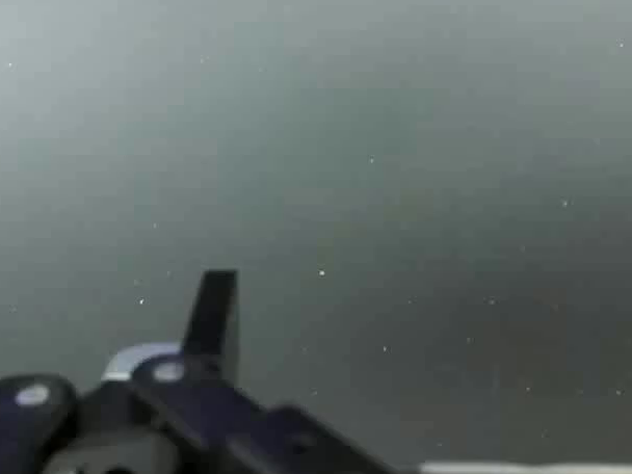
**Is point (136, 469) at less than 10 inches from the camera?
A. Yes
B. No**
A.

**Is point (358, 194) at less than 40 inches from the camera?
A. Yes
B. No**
A.

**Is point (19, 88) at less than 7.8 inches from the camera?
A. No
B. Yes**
A.

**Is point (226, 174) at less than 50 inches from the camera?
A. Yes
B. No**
A.

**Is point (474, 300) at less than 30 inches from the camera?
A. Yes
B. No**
A.

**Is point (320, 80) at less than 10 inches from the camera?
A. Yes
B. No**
B.

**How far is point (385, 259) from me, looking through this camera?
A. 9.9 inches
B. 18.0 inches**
B.

